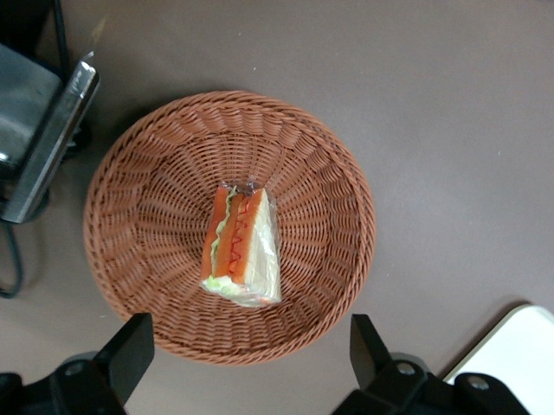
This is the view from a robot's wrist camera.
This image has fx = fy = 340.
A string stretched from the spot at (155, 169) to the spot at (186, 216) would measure 6 cm.
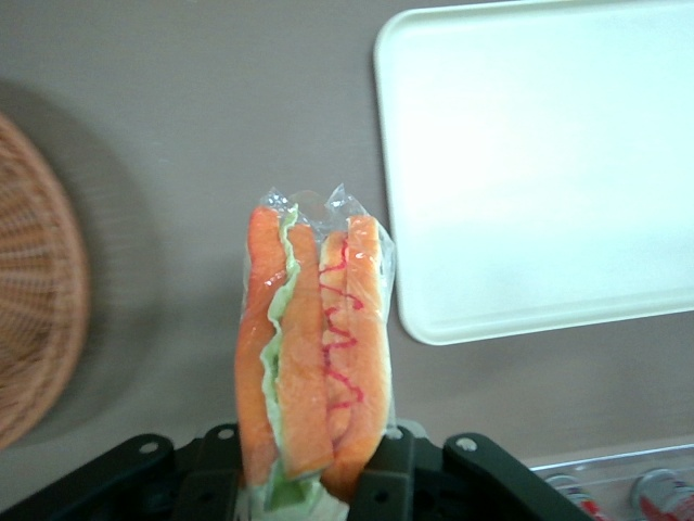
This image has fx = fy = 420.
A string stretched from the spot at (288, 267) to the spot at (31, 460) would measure 37 cm.
